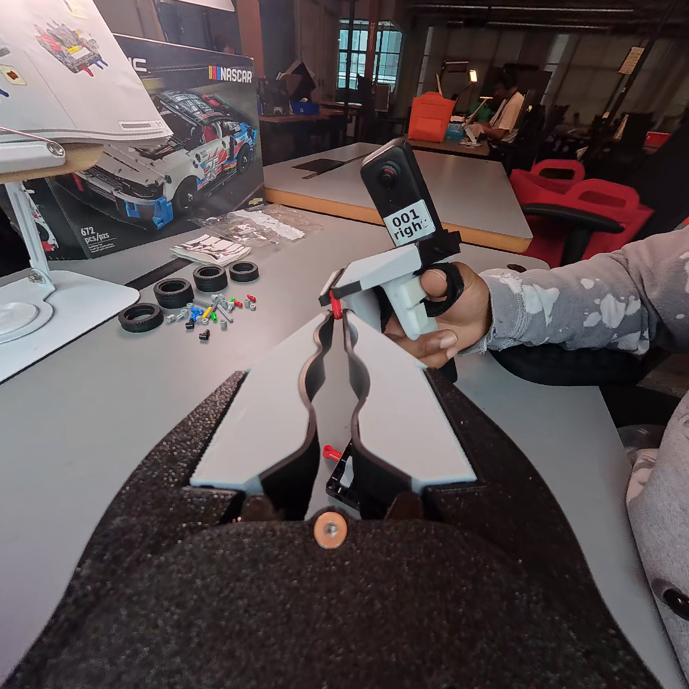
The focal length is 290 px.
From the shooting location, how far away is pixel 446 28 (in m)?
4.691

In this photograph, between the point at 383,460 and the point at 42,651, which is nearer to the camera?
the point at 42,651

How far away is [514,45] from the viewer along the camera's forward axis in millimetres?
4557

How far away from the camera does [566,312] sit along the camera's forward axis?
0.983 ft

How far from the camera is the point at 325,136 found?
385.6cm

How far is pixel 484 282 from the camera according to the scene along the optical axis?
0.248 metres

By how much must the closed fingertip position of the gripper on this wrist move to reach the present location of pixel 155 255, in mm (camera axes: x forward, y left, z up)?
(325, 312, 132)

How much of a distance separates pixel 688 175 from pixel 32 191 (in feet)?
4.575

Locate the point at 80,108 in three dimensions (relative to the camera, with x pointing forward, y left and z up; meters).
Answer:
(0.300, 0.275, 0.246)

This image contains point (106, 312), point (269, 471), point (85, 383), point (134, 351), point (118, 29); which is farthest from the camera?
point (118, 29)

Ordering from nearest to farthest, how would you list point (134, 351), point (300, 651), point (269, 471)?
point (300, 651) → point (269, 471) → point (134, 351)

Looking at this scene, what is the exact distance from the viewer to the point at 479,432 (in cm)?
7.5

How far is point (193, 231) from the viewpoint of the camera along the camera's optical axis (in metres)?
0.563

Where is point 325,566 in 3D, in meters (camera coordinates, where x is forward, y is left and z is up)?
(0.047, 0.003, -0.036)

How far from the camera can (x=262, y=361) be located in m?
0.099

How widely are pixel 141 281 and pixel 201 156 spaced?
0.273 metres

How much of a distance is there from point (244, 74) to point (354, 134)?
4.325 meters

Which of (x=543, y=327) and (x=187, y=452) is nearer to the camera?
(x=187, y=452)

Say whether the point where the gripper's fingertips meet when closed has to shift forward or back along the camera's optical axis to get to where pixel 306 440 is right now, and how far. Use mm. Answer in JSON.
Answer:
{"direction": "back", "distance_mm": 80}

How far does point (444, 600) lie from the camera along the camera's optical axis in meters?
0.044

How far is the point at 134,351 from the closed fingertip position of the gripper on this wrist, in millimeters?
275

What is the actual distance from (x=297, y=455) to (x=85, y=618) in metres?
0.041

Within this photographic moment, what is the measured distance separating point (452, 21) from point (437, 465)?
23.326 feet

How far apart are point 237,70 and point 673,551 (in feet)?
2.629

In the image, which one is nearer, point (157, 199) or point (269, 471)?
point (269, 471)

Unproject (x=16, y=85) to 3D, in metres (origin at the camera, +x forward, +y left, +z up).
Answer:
(0.254, 0.288, 0.228)

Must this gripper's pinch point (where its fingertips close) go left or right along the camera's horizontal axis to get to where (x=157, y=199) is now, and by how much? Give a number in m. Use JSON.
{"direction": "left", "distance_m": 0.318}
